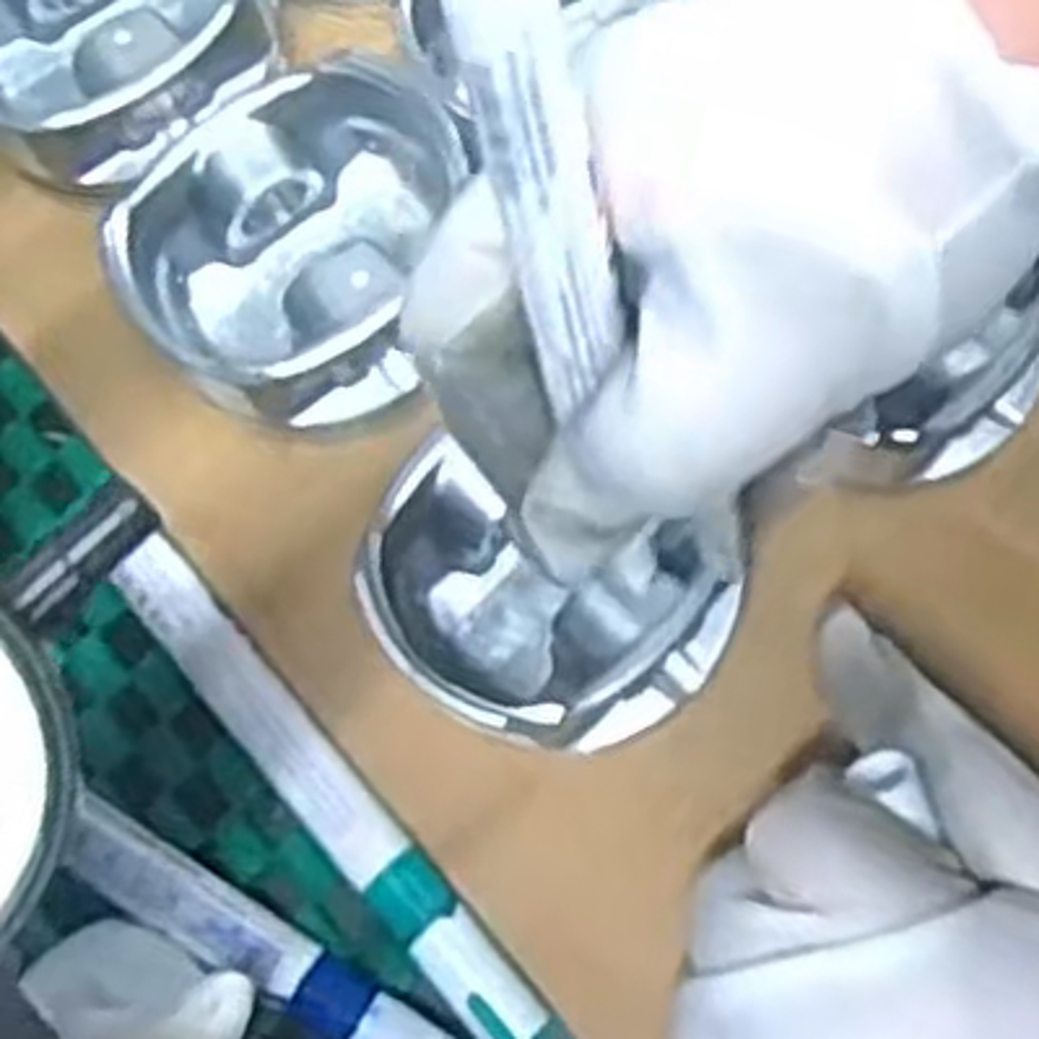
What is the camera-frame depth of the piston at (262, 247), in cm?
37.3
